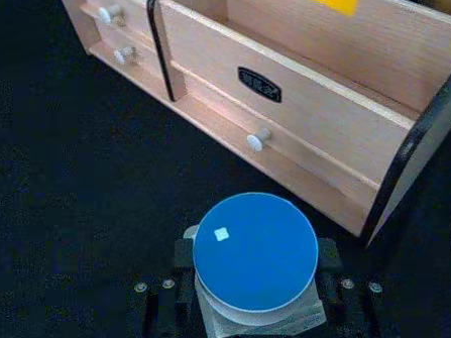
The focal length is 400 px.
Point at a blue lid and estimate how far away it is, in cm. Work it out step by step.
Pixel: (255, 243)
Edge pixels: (194, 253), (317, 253)
Apparent span = 317 - 194 = 123 px
True span ~ 4.7 cm
Depth = focal length * true span / apparent span = 400 * 4.7 / 123 = 15.3 cm
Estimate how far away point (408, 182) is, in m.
0.211
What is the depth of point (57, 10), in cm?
40.0
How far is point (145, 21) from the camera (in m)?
0.266
